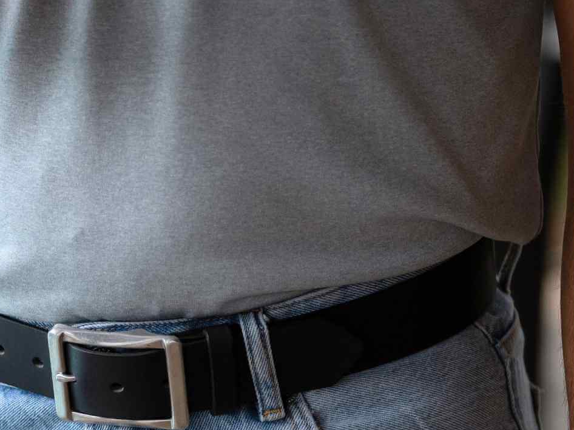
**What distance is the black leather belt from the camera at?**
Around 33.3 inches.

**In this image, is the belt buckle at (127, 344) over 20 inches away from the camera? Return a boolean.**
True

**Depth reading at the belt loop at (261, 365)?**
Around 33.3 inches.

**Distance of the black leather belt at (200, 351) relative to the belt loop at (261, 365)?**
Around 1.3 inches.

